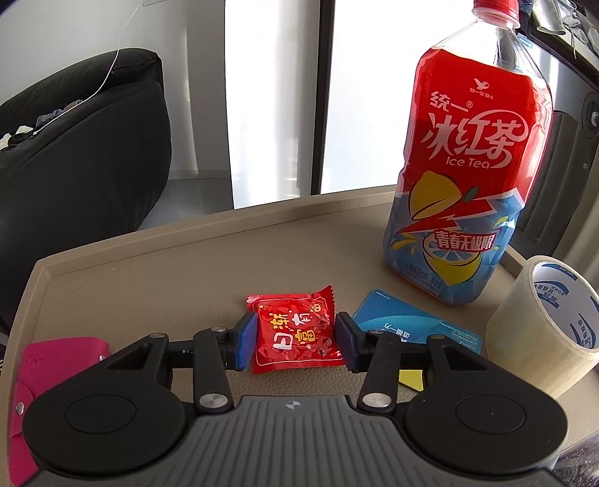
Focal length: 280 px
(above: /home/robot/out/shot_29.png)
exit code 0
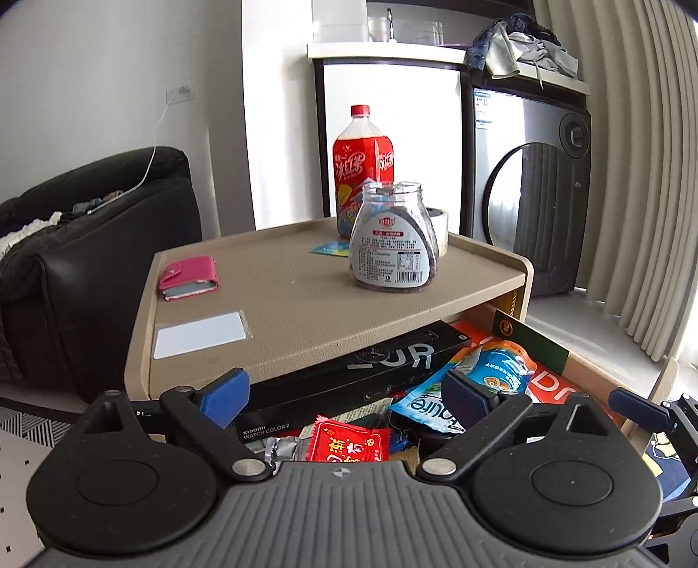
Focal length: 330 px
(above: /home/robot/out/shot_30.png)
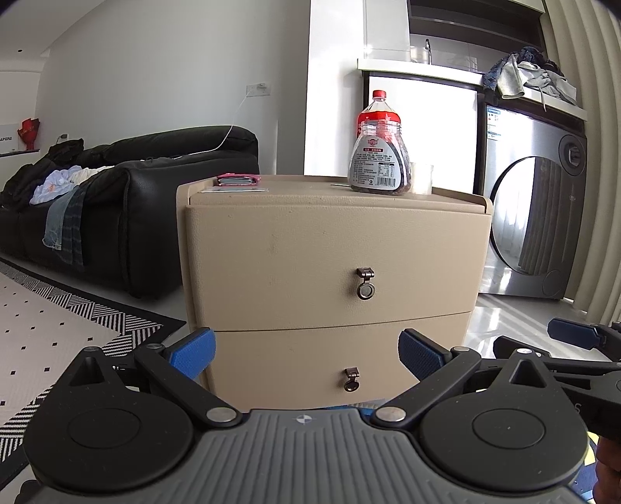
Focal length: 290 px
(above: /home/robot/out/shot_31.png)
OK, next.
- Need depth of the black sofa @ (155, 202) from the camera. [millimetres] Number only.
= 847
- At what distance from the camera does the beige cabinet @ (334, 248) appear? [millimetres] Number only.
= 339
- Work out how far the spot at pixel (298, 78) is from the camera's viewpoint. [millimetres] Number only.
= 1599
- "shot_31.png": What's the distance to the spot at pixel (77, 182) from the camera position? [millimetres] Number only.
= 1208
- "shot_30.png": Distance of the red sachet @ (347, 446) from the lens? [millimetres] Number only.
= 221
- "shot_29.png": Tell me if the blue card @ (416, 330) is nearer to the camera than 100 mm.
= No.
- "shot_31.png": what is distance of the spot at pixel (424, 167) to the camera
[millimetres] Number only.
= 464
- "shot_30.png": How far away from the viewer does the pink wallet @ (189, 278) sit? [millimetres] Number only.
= 366
